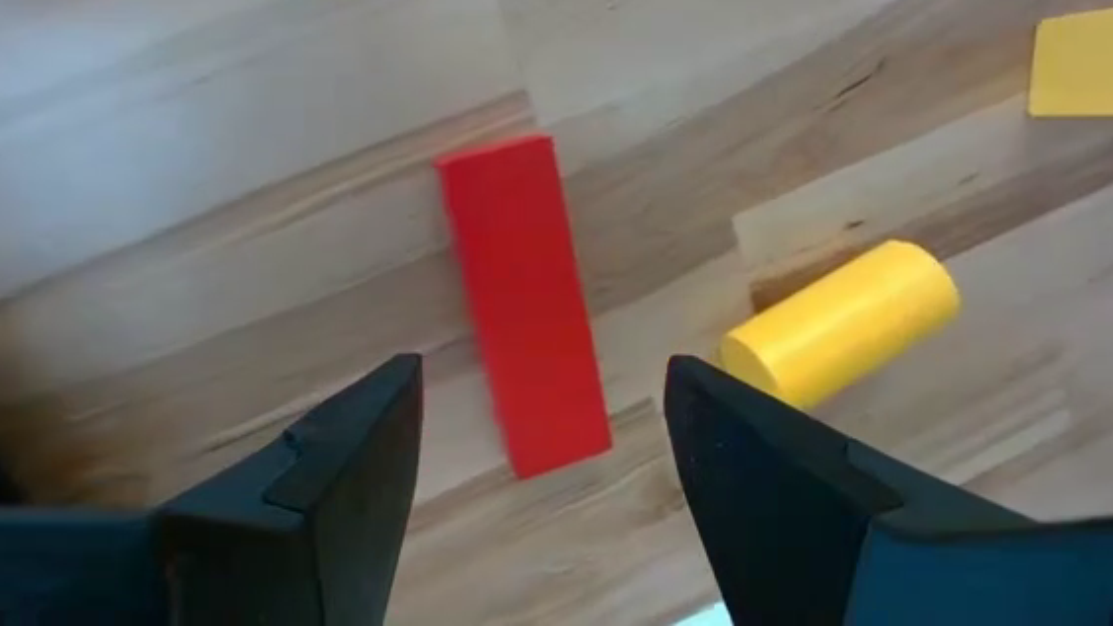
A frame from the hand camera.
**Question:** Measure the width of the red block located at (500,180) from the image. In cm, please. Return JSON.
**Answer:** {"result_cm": 3}

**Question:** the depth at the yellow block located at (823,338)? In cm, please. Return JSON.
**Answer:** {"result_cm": 18}

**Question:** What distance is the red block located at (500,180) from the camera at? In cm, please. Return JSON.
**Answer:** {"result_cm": 17}

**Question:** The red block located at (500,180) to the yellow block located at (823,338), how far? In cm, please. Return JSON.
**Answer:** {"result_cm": 10}

